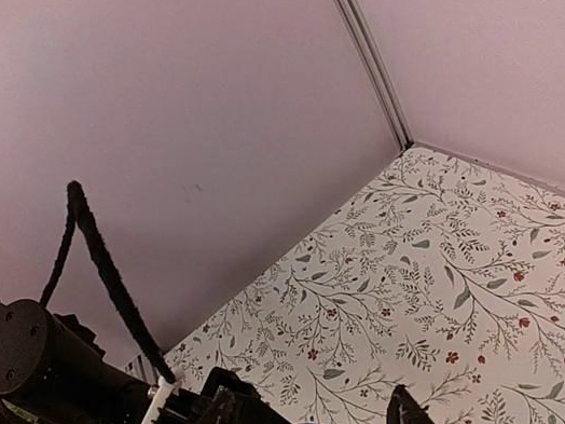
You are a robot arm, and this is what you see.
Question: How far would I have to move to get from the point at column 193, row 204 to the point at column 560, row 265 in a straight line? Measure in inches. Roughly is fine.
Answer: 24

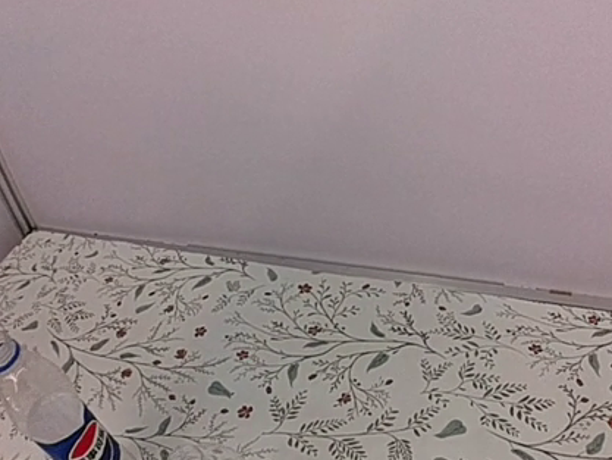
Question: How far would I have to move to get from the point at column 140, row 109 to the point at column 439, row 210 in a straight line? Measure in inches. Roughly is fine.
Answer: 17

